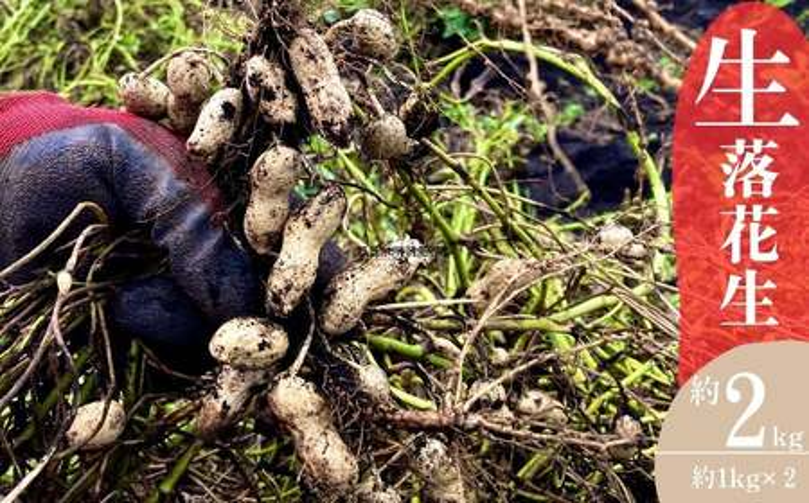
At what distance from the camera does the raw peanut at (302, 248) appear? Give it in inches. 22.5in
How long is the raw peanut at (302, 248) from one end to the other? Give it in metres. 0.043m
